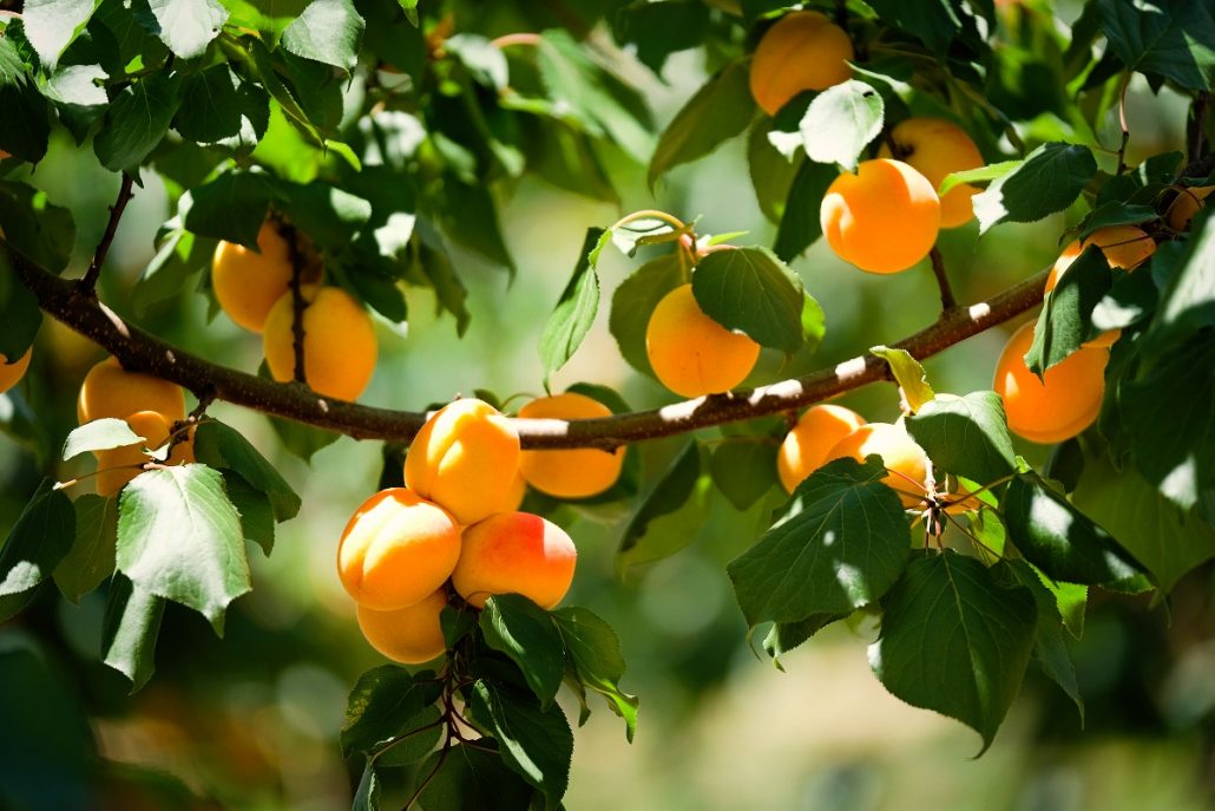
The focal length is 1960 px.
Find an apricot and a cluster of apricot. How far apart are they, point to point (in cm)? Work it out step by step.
Apricot: pixel (464, 459), depth ≈ 76.6 cm
Cluster of apricot: pixel (450, 535), depth ≈ 75.2 cm
Gap across the image ≈ 2.9 cm
Depth gap = 76.6 − 75.2 = 1.4 cm
Distance = √(gap across the image² + depth gap²) = √(2.9² + 1.4²) = 3.2 cm
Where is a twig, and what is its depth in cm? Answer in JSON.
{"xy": [107, 236], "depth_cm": 80.5}
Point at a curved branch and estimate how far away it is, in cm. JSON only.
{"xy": [532, 433], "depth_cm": 82.0}
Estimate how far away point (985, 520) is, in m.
0.746
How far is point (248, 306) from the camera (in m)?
0.922
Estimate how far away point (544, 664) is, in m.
0.708
